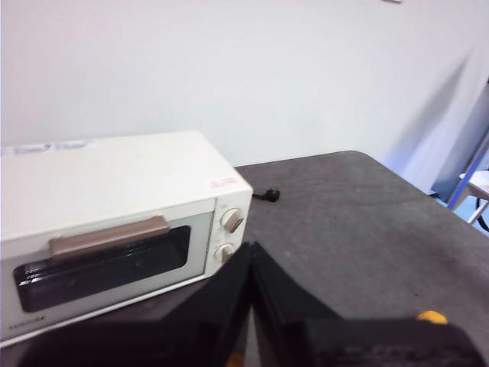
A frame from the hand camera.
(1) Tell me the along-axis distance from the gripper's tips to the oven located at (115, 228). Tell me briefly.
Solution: 10.9 inches more.
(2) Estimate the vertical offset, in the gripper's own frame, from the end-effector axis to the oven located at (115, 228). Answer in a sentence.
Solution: Go 5.2 inches down.
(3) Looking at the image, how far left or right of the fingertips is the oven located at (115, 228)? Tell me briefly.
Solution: For the oven located at (115, 228): 6.6 inches left.
